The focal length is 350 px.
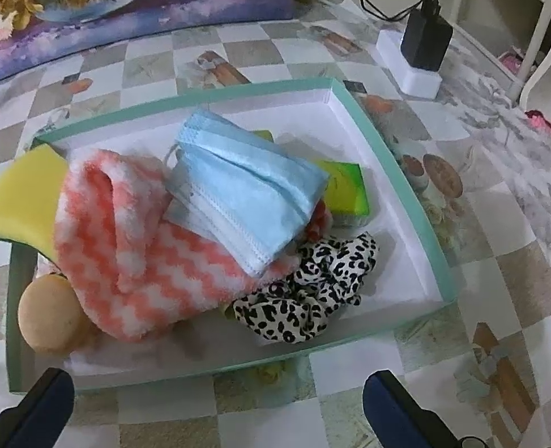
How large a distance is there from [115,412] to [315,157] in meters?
0.249

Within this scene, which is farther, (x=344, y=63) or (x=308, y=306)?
(x=344, y=63)

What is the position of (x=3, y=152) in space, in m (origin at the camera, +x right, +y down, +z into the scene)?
(-0.295, -0.092, 0.295)

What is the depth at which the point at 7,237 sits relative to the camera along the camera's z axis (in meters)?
0.178

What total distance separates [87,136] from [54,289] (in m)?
0.173

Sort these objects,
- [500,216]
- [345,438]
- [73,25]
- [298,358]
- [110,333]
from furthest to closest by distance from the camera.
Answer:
[73,25] > [500,216] > [298,358] > [345,438] > [110,333]

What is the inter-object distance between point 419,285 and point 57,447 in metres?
0.274

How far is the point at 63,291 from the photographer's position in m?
0.174

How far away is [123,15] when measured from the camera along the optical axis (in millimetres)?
396

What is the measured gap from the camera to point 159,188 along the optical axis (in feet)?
0.621

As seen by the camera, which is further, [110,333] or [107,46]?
[107,46]

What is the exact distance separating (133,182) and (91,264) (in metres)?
0.050

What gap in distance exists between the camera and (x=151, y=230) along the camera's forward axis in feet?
0.592

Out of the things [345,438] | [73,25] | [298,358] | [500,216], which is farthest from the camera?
[73,25]

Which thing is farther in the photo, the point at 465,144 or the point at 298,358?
the point at 465,144

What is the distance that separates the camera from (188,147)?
188mm

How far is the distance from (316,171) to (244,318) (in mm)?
91

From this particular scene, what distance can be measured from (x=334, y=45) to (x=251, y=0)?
13.9cm

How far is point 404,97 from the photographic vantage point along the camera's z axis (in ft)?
1.219

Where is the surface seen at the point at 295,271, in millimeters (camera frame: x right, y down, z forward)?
(12, 28, 206)

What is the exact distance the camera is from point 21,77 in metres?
0.379

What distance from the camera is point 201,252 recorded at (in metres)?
0.191

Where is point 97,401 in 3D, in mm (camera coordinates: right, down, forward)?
(-109, 111, 176)
